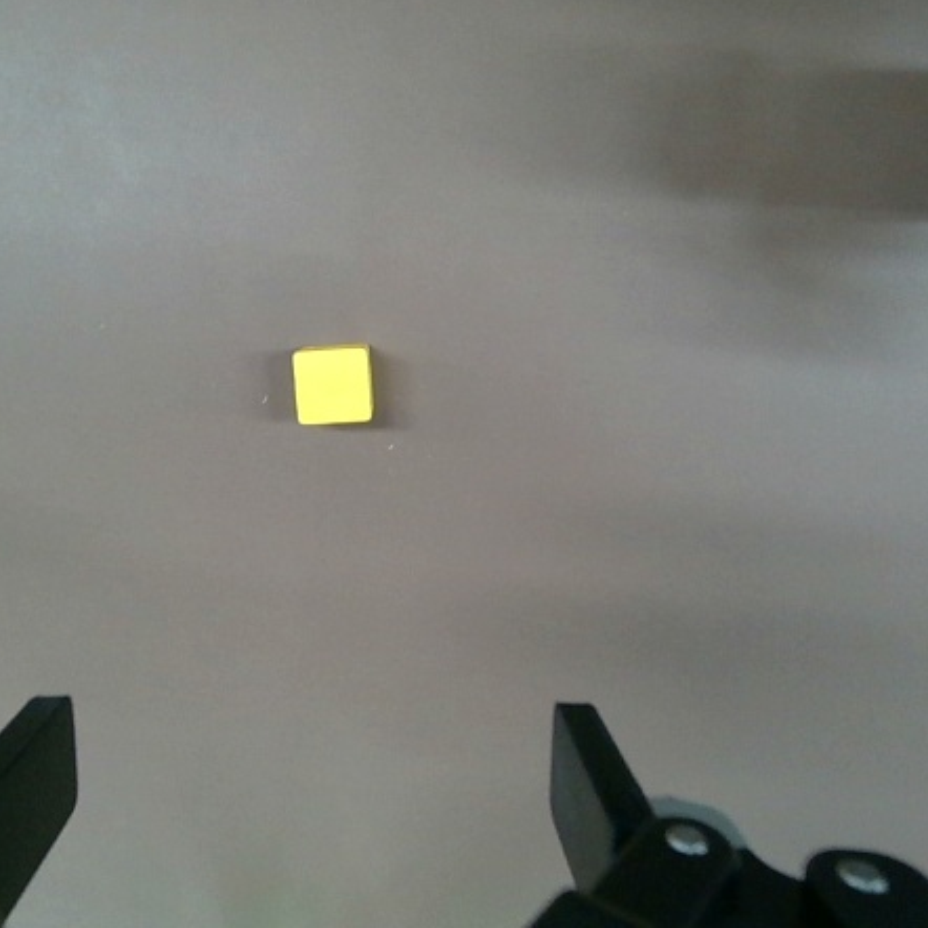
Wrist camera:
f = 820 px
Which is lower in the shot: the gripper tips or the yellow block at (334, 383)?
In the shot, the gripper tips appear lower than the yellow block at (334, 383).
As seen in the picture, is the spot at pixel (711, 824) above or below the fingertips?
In the picture, the spot at pixel (711, 824) is below the fingertips.
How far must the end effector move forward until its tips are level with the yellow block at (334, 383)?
Looks like 0.388 metres.
